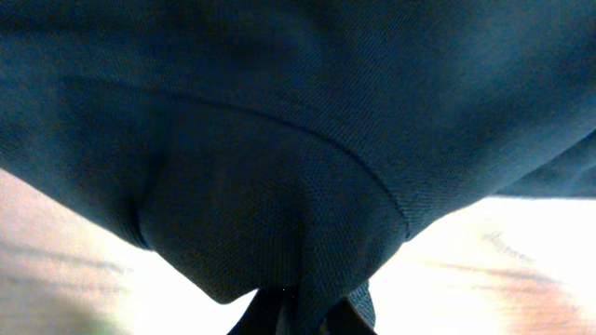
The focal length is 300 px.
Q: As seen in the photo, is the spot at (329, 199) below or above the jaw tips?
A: Above.
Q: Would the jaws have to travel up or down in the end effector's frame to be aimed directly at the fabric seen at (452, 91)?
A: Up.
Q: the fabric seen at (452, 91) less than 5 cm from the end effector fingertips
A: No.
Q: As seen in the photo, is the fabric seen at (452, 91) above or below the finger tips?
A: Above.
